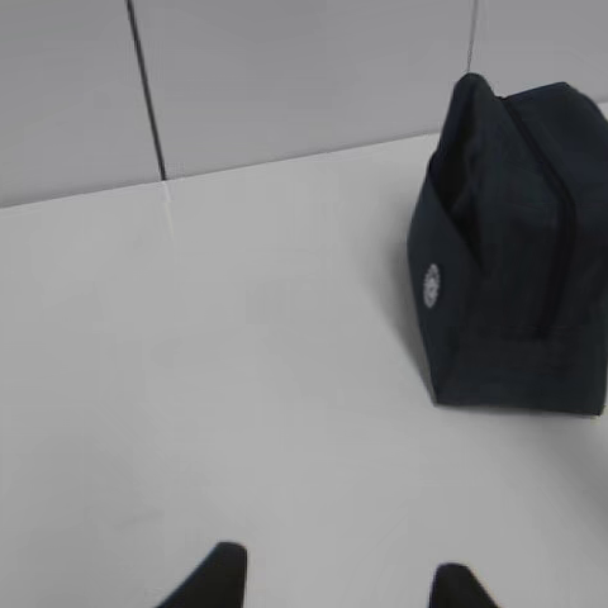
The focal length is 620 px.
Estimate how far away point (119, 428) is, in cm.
39.9
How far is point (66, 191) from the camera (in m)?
0.612
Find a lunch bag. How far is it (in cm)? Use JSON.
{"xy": [522, 255], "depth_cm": 34.0}
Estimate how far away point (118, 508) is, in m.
0.360
